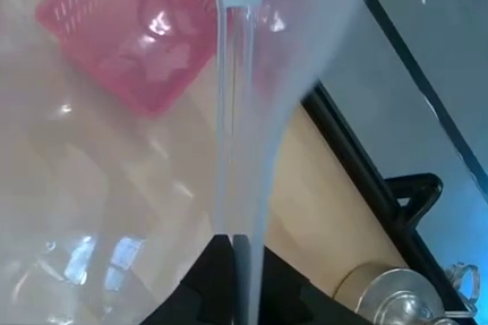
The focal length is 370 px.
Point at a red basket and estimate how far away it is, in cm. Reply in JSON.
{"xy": [137, 41], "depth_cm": 34.2}
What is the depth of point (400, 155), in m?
1.624
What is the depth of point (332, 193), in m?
0.412
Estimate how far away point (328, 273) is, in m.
0.406
